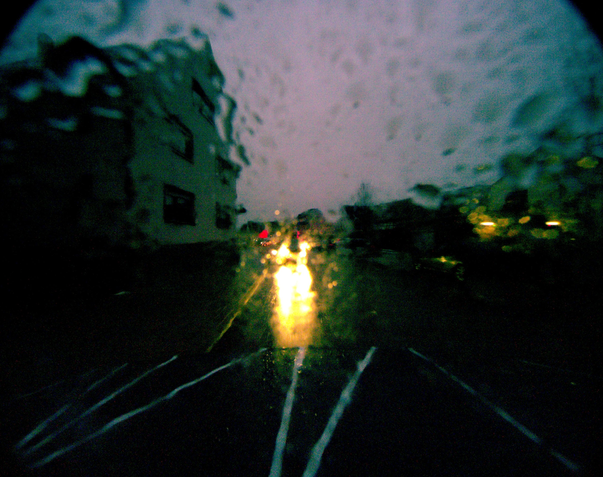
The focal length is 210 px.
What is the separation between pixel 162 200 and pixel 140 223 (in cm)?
131

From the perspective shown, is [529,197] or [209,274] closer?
[209,274]

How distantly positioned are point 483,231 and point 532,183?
15511 millimetres

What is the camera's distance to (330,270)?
36.9 feet

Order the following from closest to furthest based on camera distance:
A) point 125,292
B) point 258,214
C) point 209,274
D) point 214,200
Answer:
point 125,292, point 209,274, point 214,200, point 258,214

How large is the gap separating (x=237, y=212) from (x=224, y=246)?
8.70 feet

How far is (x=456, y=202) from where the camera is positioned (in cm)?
3535

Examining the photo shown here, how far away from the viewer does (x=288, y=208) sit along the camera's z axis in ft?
149

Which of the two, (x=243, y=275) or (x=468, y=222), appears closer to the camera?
(x=243, y=275)

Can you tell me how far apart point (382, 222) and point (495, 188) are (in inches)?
1075

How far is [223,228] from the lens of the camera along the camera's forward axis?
42.4ft

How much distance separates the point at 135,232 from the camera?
6.48 meters

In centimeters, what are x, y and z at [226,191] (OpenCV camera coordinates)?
(-468, -303, 1305)

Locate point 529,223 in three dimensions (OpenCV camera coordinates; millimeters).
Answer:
(12809, -958, 11968)

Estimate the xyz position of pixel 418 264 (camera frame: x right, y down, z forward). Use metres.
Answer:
(5.48, 1.12, 9.98)

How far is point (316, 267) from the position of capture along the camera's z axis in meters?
12.5

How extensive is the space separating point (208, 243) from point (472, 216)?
14381 millimetres

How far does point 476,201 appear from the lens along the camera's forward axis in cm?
3808

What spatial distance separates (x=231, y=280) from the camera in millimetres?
8663

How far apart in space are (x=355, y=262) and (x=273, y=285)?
935cm

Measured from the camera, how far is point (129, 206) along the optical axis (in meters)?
6.40

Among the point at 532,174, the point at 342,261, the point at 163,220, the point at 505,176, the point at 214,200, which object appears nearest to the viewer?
the point at 163,220

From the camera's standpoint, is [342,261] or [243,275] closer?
[243,275]
